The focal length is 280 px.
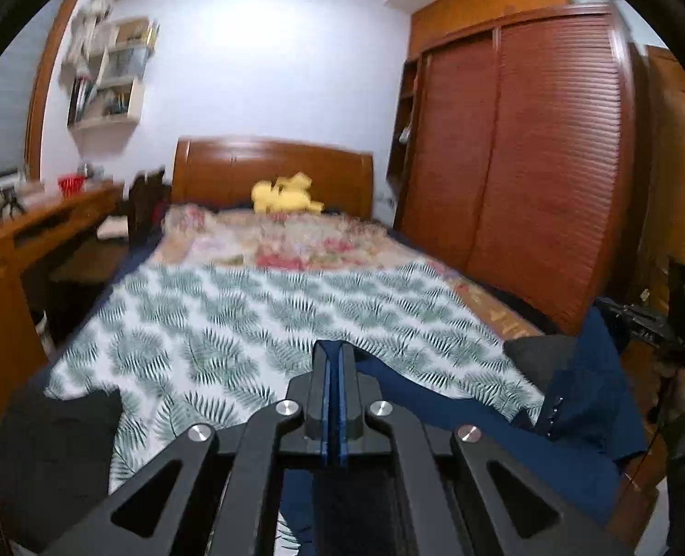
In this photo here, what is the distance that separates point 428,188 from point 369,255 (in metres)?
0.654

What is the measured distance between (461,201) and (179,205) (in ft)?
5.408

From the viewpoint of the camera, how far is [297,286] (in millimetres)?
947

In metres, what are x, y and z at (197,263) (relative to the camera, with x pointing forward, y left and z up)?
(0.983, 0.555, 0.055)

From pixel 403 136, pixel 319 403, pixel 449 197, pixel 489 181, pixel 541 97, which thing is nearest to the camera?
pixel 319 403

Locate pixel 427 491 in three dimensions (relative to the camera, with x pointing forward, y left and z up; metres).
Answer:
(0.048, -0.019, -0.048)

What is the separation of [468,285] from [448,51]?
145.4cm

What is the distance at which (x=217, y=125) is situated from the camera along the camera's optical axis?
64.11 inches

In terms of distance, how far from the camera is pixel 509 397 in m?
0.542

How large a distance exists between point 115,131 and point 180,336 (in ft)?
6.111

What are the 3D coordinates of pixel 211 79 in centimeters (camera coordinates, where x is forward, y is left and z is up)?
(146.1, 90.4, 139.0)

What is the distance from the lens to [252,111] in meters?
1.675

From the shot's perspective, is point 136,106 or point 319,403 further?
point 136,106

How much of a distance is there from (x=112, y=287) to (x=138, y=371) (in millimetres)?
475

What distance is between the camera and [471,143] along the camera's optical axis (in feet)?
4.045

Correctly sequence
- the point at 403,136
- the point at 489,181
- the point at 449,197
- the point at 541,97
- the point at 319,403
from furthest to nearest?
1. the point at 403,136
2. the point at 449,197
3. the point at 489,181
4. the point at 541,97
5. the point at 319,403

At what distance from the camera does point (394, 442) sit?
66 millimetres

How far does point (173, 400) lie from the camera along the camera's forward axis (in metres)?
0.412

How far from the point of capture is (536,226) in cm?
92.9

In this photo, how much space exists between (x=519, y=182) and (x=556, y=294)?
48.5 centimetres

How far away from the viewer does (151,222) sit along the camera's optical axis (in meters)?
1.261

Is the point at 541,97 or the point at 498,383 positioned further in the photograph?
the point at 541,97

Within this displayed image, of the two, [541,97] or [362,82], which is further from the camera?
[362,82]
